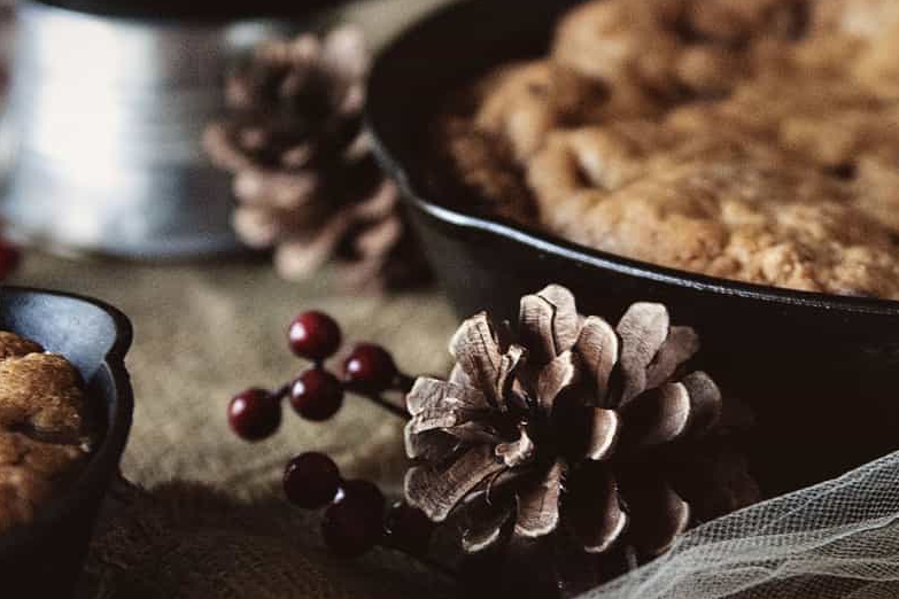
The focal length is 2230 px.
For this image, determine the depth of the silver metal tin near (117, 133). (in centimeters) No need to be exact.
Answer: 56
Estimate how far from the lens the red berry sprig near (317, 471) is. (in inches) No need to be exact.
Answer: 18
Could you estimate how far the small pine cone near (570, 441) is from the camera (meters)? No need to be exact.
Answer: 0.42
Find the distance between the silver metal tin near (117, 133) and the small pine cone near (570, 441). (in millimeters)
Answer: 189
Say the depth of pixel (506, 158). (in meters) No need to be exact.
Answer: 0.50
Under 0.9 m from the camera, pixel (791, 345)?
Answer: yes
